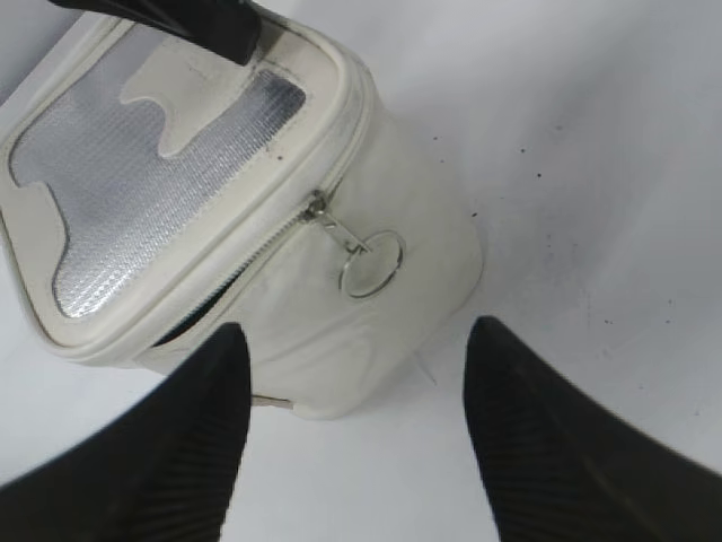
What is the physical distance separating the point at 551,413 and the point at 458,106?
0.212m

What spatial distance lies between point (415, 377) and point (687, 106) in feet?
0.505

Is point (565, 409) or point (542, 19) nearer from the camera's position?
point (565, 409)

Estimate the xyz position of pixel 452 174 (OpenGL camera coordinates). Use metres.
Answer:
(0.042, 0.035, -0.257)

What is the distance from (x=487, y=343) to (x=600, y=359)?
4.72 inches

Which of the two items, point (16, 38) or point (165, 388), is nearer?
point (165, 388)

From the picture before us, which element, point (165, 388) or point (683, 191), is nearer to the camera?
point (165, 388)

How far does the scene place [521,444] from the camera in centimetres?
8.7

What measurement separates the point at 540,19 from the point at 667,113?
0.262 ft

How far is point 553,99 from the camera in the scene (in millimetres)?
250

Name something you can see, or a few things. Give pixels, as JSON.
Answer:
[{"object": "thin cream zipper", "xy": [265, 242]}]

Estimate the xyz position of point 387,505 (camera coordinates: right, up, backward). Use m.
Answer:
(0.009, -0.101, -0.220)

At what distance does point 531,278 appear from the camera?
0.738 ft

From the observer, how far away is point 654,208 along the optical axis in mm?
215

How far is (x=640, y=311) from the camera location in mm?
204

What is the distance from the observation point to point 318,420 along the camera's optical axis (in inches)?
9.63

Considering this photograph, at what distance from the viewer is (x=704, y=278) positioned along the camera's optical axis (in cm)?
20.0

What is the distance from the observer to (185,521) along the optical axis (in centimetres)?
8.2
